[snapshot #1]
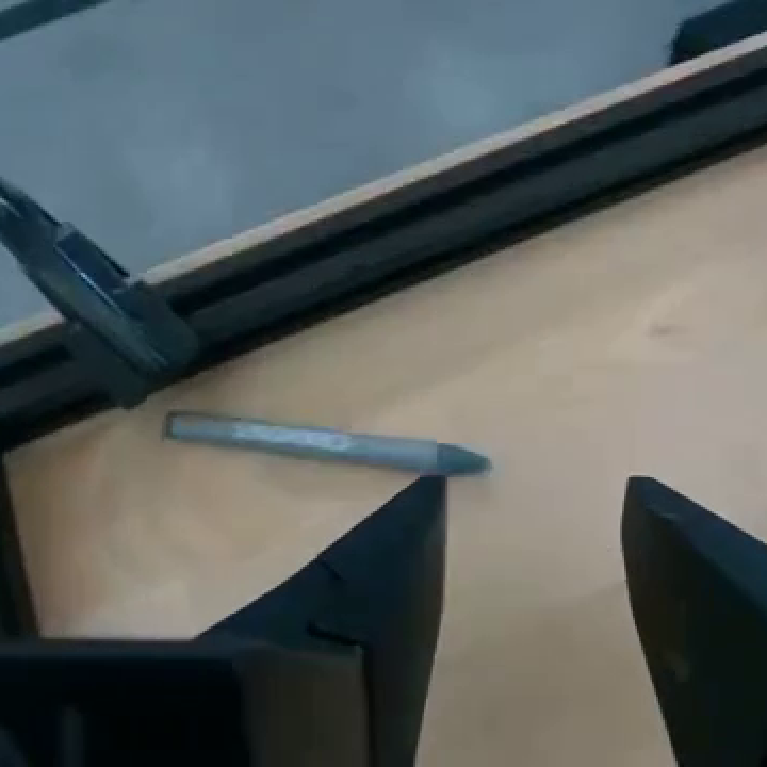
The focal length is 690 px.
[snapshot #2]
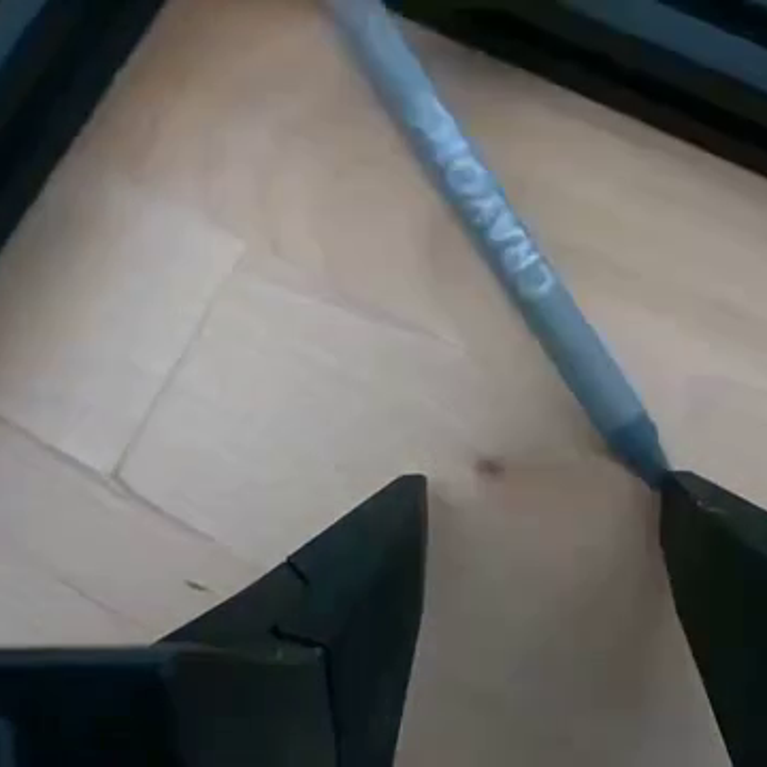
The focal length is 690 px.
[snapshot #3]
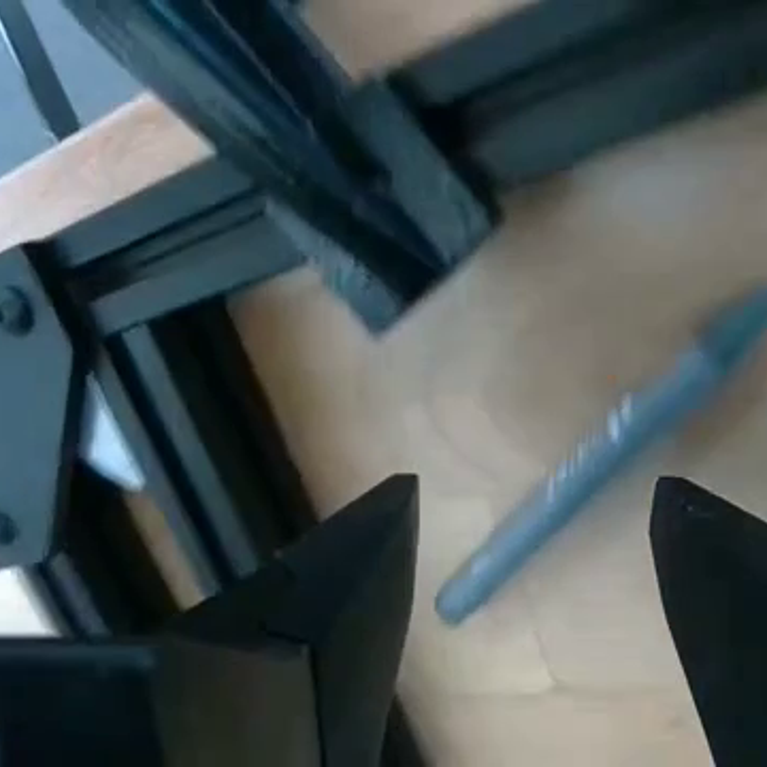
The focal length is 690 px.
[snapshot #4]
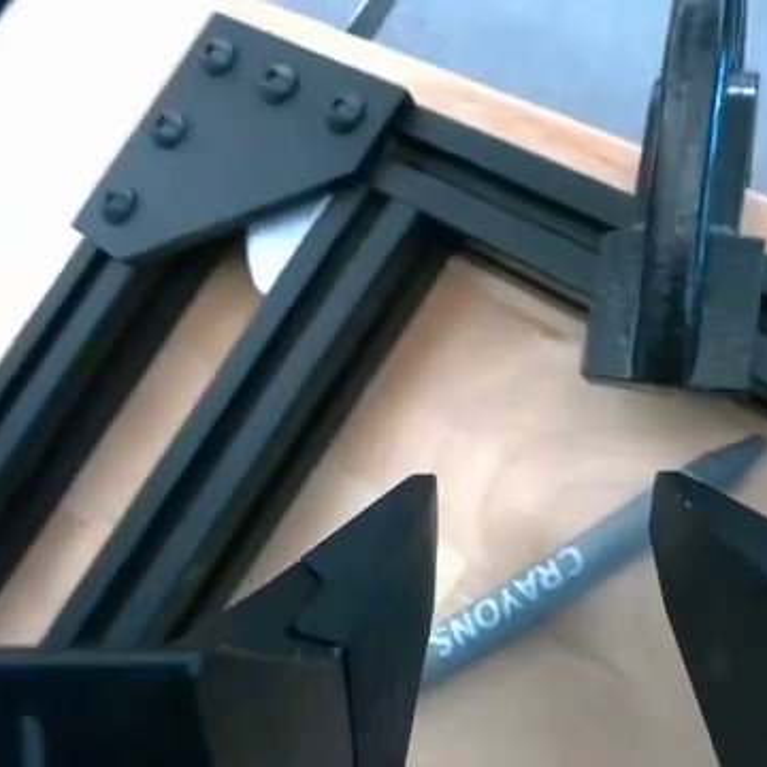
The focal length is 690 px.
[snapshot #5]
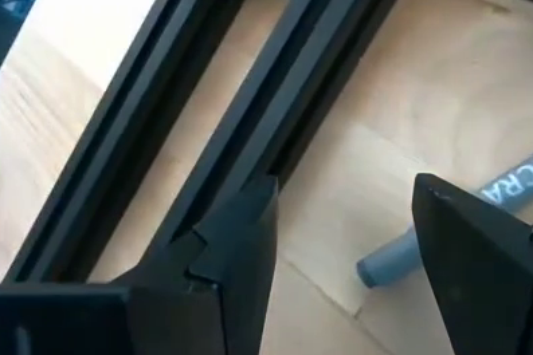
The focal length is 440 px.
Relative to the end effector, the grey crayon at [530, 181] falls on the right.
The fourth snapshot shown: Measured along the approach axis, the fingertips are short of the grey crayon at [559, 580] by 9 mm.
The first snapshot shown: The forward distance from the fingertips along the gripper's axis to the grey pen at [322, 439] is 77 mm.
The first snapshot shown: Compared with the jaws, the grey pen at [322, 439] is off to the left.
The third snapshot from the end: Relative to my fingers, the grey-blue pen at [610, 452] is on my right.
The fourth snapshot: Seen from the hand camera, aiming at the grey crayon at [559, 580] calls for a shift down.
